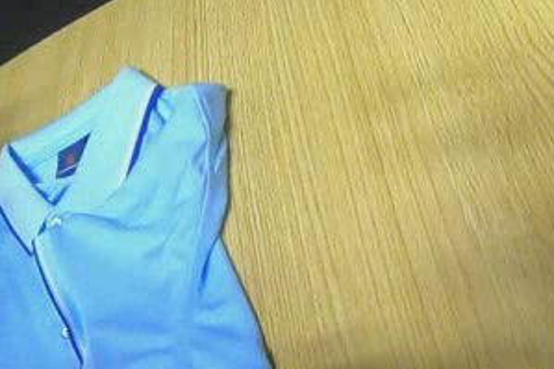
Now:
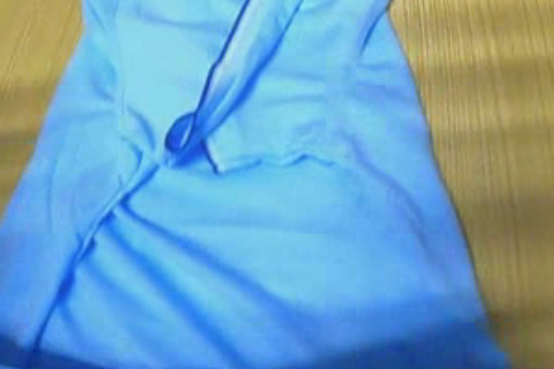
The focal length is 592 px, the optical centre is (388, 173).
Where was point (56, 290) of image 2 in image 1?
out of view
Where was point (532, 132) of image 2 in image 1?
[373, 348]
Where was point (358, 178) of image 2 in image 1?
out of view
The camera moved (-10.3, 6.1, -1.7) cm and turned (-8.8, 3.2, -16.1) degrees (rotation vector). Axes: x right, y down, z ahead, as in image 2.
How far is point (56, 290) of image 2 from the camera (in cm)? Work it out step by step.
In image 1: out of view, so can't triangulate
Estimated depth ≈ 24.4 cm
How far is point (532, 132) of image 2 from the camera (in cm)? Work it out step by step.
In image 1: (373, 348)
Lens distortion: too large to triangulate
Estimated depth ≈ 26.5 cm
